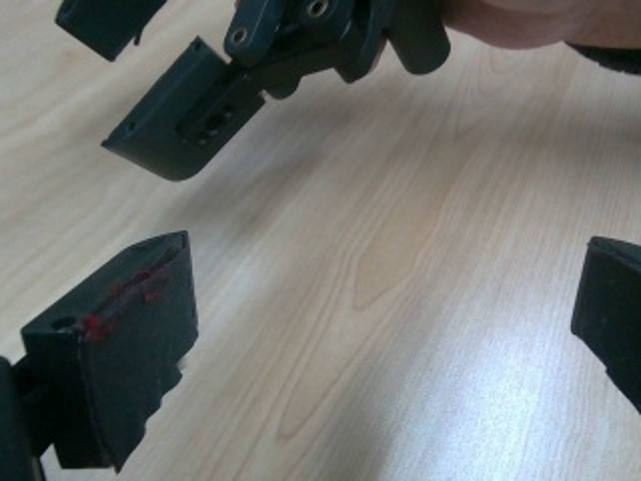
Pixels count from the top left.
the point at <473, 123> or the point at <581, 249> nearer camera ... the point at <581, 249>
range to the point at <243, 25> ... 105 millimeters
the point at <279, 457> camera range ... 150 millimeters
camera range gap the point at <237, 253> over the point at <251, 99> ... 77 millimeters
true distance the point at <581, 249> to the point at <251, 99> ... 180 millimeters
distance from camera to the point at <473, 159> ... 238 millimeters
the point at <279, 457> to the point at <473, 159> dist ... 180 millimeters
